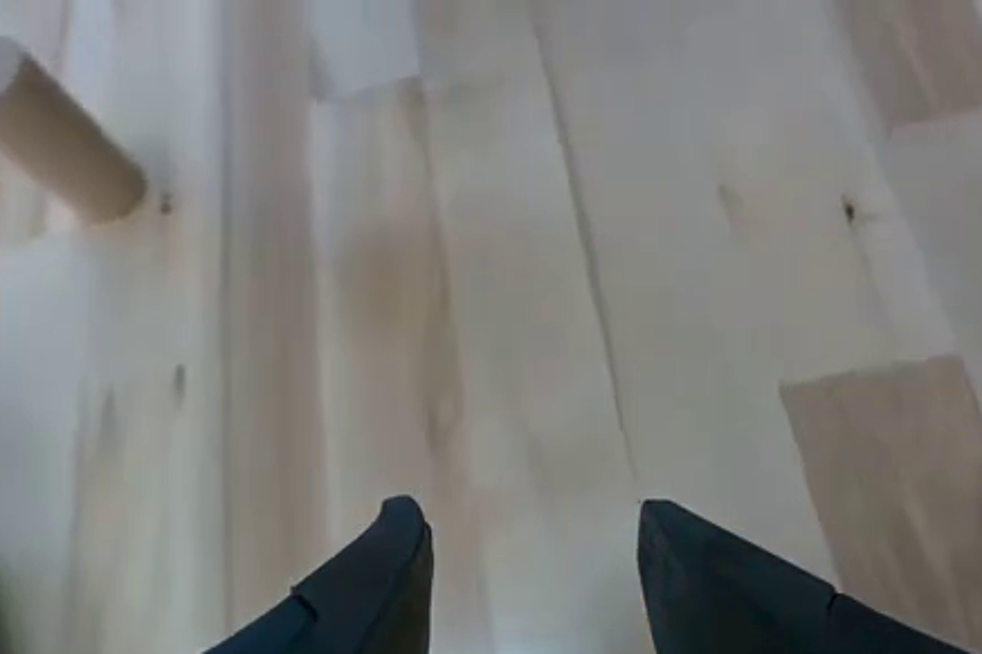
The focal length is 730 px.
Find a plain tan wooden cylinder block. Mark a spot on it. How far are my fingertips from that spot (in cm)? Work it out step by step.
Where the fingertips would meet: at (535, 539), depth ≈ 11.0 cm
Plain tan wooden cylinder block: at (3, 93), depth ≈ 22.0 cm
Ahead = object depth - fingertip depth = 22.0 - 11.0 = 11.0 cm
Right of the fingertips ≈ -15.2 cm
Down from the fingertips ≈ -11.6 cm
Total distance = √(ahead² + right² + down²) = √(11.0² + (-15.2)² + (-11.6)²) = 22.1 cm
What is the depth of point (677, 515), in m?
0.099
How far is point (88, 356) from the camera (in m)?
0.254
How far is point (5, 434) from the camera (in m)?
0.250
